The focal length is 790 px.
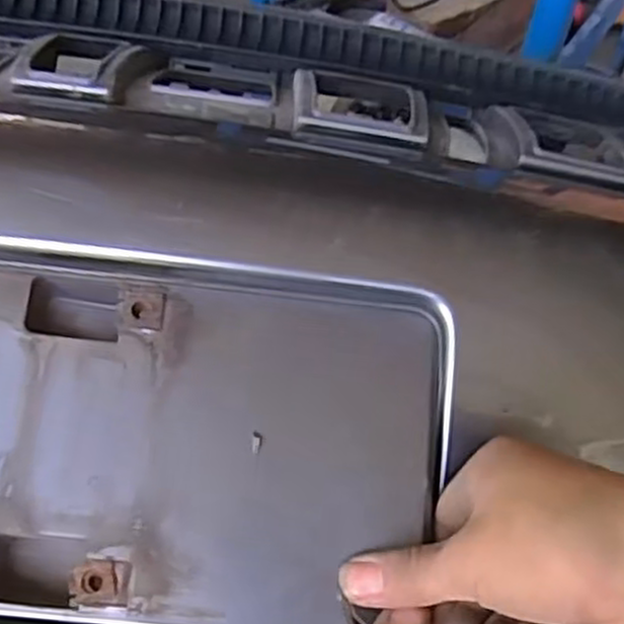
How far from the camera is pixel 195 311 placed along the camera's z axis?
0.347 meters

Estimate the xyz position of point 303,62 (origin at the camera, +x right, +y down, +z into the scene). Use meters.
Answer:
(-0.006, -0.149, 0.486)

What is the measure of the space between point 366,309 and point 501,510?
0.366ft

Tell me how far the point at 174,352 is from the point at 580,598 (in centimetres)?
18.7

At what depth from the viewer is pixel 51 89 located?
0.396 m

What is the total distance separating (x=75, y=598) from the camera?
0.310 meters

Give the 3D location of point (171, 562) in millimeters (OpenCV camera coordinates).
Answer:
(-58, 103, 318)

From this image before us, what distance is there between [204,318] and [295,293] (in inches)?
1.64

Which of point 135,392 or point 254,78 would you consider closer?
point 135,392

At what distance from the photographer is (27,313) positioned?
1.116ft

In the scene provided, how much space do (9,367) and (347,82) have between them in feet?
0.872

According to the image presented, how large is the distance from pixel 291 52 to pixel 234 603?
321 mm

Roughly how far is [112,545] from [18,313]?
108 millimetres

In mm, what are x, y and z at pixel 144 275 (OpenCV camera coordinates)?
(-74, -16, 349)

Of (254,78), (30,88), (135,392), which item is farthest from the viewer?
(254,78)

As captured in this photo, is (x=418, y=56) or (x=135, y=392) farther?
(x=418, y=56)

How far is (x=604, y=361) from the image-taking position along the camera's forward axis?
2.391ft

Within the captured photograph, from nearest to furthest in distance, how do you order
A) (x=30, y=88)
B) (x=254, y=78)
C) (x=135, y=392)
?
(x=135, y=392), (x=30, y=88), (x=254, y=78)

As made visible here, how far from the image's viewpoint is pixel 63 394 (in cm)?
33.2

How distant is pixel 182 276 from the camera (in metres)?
0.349

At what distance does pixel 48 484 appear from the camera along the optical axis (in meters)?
0.323

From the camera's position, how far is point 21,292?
1.125 ft
